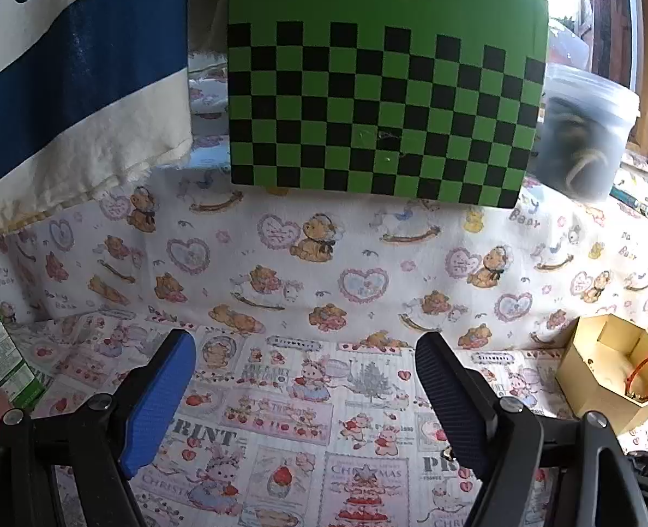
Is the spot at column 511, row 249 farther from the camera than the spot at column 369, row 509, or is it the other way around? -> The spot at column 511, row 249.
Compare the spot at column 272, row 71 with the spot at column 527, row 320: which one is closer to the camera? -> The spot at column 272, row 71.
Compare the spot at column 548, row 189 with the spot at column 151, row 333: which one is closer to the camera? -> The spot at column 548, row 189.
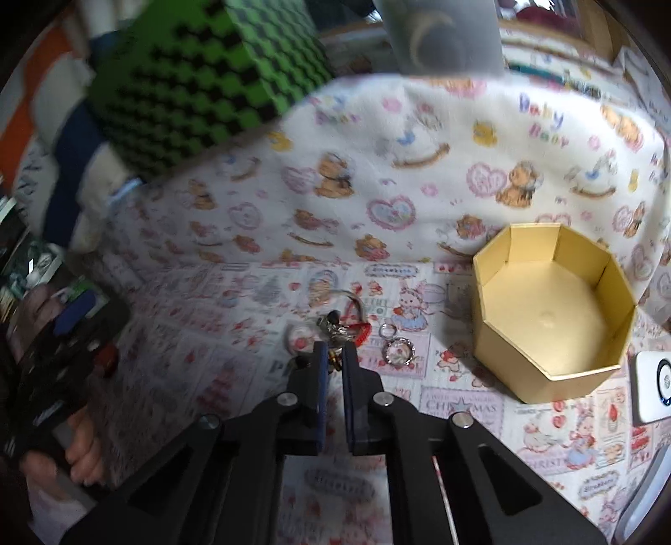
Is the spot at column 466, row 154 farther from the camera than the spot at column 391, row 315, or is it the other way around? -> The spot at column 391, row 315.
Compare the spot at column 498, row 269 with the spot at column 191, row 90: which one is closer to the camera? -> The spot at column 191, row 90.
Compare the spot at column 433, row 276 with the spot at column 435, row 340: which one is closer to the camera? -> The spot at column 435, row 340.
